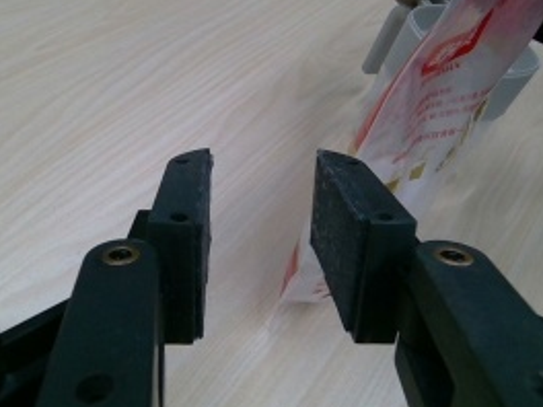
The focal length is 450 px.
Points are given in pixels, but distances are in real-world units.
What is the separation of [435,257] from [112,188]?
0.811 ft

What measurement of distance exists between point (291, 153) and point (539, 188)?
202 millimetres

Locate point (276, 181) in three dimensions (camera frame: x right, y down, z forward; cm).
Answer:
(0.3, -1.5, 31.8)

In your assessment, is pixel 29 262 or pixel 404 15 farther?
pixel 404 15

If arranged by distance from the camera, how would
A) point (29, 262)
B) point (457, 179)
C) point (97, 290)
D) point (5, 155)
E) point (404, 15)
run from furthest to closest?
1. point (457, 179)
2. point (404, 15)
3. point (5, 155)
4. point (29, 262)
5. point (97, 290)

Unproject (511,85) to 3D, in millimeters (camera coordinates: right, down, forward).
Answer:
(142, -71, 276)

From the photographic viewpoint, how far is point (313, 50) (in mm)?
427

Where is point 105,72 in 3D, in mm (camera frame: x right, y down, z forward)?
(-135, -106, 349)

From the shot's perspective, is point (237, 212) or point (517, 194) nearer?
point (237, 212)

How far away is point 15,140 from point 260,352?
0.706ft

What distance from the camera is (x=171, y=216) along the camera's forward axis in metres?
0.082

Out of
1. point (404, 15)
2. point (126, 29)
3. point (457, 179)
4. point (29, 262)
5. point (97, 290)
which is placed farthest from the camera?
point (126, 29)

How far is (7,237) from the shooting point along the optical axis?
25.0cm

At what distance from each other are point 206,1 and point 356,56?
0.529 ft

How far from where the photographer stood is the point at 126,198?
0.283m

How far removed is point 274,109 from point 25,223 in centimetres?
20.4

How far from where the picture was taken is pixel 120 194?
28.4cm

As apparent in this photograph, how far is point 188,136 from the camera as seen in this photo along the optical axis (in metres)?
0.326

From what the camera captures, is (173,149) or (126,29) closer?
(173,149)

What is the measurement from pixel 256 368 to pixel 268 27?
32.7cm

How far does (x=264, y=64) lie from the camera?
397 millimetres

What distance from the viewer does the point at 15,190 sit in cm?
26.9

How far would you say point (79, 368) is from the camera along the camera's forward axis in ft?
0.171
